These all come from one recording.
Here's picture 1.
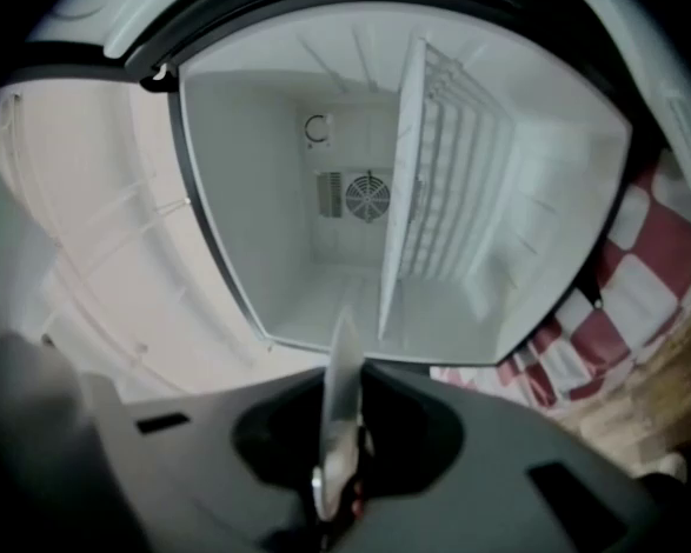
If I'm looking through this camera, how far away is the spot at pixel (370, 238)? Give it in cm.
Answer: Maybe 36.5 centimeters.
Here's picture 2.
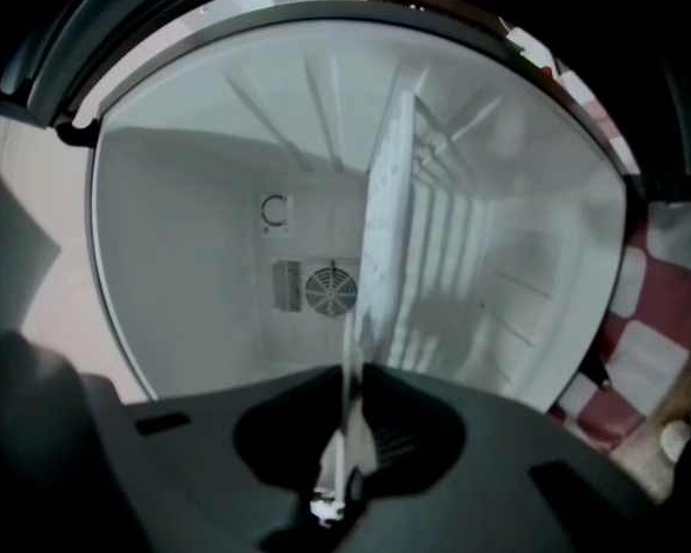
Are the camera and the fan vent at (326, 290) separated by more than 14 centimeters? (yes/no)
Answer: Yes
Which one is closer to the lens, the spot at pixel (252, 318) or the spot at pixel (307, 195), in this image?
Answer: The spot at pixel (307, 195).
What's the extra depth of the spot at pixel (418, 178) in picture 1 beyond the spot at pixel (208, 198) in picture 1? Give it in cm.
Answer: About 13.5 centimeters further away.
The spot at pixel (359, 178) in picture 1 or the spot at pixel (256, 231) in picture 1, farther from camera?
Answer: It's the spot at pixel (359, 178) in picture 1.
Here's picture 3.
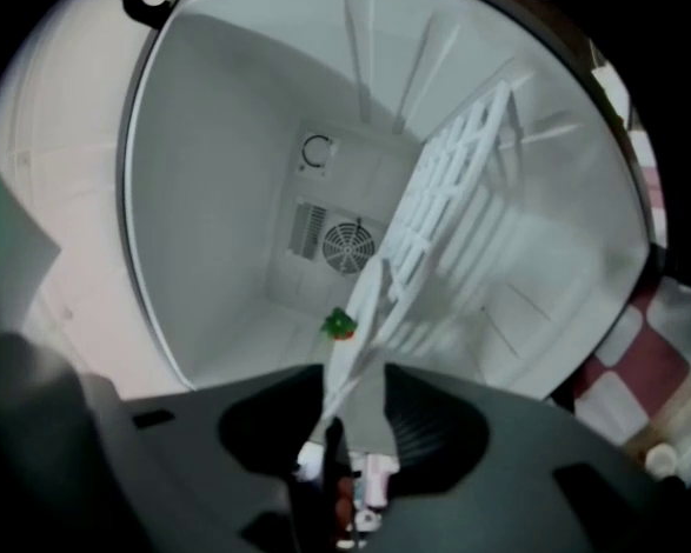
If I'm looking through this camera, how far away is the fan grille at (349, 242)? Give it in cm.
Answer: The depth is 26.5 centimeters.
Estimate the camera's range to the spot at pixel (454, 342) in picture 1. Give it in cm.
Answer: 26.8 centimeters from the camera.
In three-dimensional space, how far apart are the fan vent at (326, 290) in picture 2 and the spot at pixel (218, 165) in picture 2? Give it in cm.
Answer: That's roughly 21.9 centimeters.
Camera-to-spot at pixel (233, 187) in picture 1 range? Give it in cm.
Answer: I'd say 17.0 centimeters.
